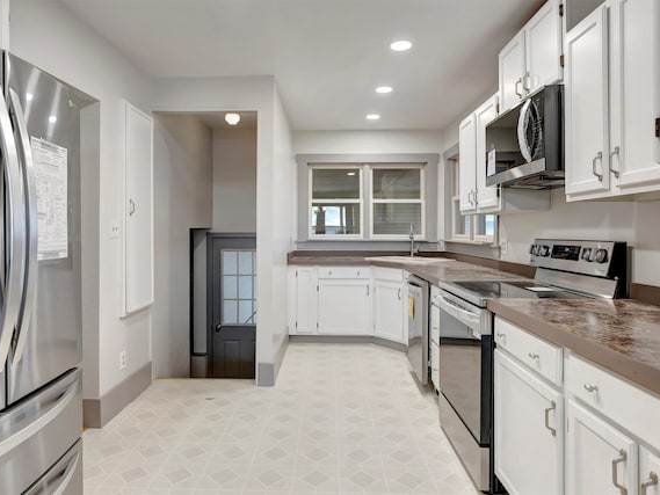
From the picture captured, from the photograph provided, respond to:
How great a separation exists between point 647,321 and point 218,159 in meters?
4.70

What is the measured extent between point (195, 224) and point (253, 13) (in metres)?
2.70

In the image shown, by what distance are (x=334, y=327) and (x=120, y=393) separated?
7.77 ft

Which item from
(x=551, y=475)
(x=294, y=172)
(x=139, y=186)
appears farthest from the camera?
(x=294, y=172)

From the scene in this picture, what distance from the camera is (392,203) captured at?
17.4 feet

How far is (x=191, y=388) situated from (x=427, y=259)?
294cm

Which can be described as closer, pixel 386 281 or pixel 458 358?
pixel 458 358

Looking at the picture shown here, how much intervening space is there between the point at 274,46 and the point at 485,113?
4.97 ft

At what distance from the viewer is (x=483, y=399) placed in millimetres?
1974

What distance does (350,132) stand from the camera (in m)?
5.16

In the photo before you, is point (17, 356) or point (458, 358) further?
point (458, 358)

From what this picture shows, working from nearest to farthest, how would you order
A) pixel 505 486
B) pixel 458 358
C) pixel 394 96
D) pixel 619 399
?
pixel 619 399 < pixel 505 486 < pixel 458 358 < pixel 394 96

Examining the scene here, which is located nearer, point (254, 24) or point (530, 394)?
point (530, 394)

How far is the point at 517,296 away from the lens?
6.71 feet

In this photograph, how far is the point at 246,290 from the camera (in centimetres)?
537

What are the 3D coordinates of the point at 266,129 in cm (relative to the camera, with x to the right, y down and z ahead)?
(-52, -95, 336)

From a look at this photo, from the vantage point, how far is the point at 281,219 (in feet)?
12.9

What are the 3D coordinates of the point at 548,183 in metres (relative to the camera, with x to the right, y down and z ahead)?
(1.25, -0.37, 2.46)

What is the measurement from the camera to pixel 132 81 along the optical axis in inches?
119

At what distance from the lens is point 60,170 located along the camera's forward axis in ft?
4.44

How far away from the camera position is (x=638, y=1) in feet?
4.90

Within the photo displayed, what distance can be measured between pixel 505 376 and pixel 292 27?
2243 millimetres

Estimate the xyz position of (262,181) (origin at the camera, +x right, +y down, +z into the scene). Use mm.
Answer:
(-543, -532, 3363)
